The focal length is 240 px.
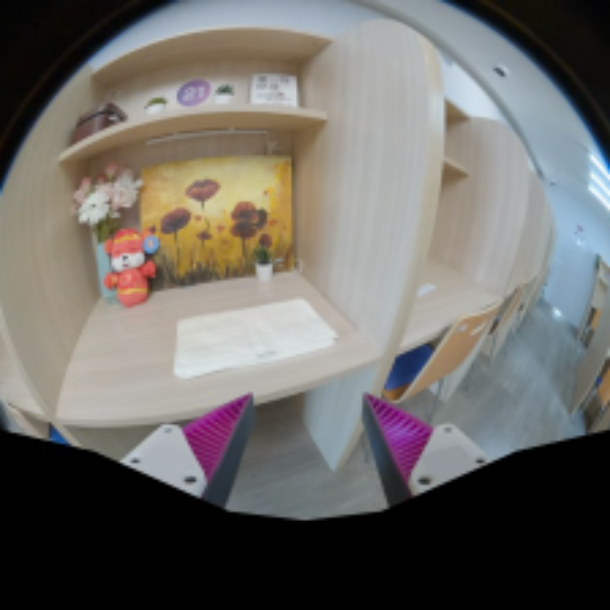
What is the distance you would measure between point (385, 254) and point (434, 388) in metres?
1.27

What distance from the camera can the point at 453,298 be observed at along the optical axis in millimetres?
748

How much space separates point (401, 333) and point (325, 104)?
23.81 inches

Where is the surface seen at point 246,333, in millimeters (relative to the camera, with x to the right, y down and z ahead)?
(-131, 65, 515)

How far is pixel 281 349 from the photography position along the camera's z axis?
46.9 cm

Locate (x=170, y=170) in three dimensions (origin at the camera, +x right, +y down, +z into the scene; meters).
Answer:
(-0.405, -0.401, 0.541)

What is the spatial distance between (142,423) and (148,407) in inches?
1.41

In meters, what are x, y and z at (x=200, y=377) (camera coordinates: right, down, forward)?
(-0.197, 0.137, 0.401)

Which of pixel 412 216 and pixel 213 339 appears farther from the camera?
pixel 213 339

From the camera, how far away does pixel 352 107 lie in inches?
14.67

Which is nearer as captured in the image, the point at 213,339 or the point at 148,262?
the point at 213,339

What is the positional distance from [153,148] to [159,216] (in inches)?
9.54

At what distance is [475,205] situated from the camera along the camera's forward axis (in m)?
0.81

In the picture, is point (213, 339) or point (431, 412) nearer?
point (213, 339)

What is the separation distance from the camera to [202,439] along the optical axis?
0.09m

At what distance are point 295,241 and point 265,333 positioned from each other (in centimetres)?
40.1

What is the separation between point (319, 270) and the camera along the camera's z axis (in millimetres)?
682

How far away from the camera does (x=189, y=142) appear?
549mm

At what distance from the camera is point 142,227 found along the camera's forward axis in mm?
567

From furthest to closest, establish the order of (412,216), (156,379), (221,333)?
1. (221,333)
2. (156,379)
3. (412,216)

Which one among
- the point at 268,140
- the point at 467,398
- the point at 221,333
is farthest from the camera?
the point at 467,398

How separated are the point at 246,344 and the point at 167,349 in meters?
0.18

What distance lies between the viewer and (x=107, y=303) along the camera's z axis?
22.39 inches
